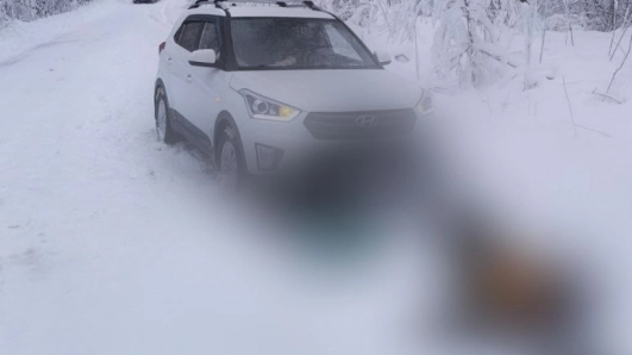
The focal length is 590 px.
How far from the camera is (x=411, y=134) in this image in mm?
5066

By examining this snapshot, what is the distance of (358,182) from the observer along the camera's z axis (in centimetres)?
475

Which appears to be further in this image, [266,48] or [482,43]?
[482,43]

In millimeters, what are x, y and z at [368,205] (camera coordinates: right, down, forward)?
(428, 227, 4841)

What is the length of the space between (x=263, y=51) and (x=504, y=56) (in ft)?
12.0

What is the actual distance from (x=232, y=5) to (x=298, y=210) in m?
2.93

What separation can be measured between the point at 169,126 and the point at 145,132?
96 cm

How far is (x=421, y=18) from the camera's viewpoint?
8458mm

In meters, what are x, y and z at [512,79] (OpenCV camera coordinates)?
(2.59, -1.30, 7.76)

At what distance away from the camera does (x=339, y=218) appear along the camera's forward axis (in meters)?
4.89

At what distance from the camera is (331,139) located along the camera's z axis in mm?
4724

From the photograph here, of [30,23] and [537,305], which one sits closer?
[537,305]

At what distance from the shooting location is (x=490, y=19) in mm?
7967

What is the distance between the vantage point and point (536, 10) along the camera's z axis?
7.29 m

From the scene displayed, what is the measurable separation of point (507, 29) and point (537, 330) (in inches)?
217

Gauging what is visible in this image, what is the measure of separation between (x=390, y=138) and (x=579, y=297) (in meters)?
1.89

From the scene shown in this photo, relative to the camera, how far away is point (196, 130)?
6.13 meters

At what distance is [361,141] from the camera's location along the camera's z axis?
15.7 ft

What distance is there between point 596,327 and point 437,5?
5188mm

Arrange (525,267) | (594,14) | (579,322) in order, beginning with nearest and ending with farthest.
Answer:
(579,322)
(525,267)
(594,14)

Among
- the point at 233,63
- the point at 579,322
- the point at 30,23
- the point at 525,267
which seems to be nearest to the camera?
the point at 579,322

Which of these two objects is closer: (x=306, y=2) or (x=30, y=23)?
(x=306, y=2)

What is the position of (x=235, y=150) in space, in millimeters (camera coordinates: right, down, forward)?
(-699, -233, 5136)
